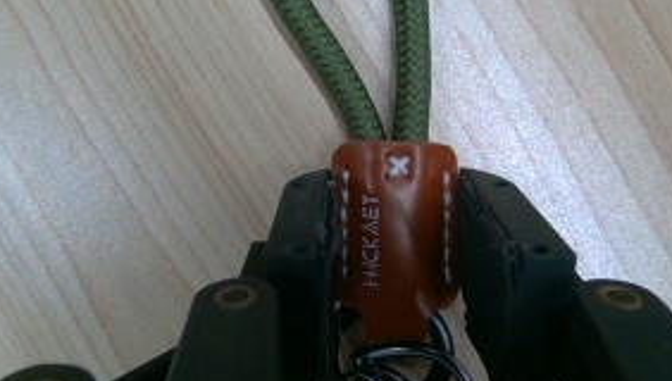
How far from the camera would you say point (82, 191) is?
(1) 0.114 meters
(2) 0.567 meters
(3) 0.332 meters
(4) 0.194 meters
1
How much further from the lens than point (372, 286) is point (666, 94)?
0.020 meters.
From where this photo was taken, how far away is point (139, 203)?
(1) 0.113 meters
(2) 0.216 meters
1
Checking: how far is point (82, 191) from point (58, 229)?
0.010 meters.
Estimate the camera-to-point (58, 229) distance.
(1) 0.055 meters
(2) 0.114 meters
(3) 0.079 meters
2
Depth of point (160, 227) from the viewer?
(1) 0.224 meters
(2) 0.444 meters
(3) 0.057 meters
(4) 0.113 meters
4
